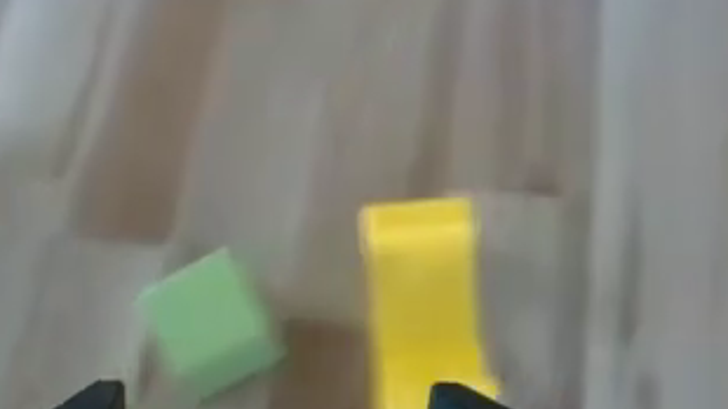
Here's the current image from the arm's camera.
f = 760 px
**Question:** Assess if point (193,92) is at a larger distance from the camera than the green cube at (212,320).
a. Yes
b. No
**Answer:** a

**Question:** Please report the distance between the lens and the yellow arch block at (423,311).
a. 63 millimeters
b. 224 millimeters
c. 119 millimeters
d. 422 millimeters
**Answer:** b

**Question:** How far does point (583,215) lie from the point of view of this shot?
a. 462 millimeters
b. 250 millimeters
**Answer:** b

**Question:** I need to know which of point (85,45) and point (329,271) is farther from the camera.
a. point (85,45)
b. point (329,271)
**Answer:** a

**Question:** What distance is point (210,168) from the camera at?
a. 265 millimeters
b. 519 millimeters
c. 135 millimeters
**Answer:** a

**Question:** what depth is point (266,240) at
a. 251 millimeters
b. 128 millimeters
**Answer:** a

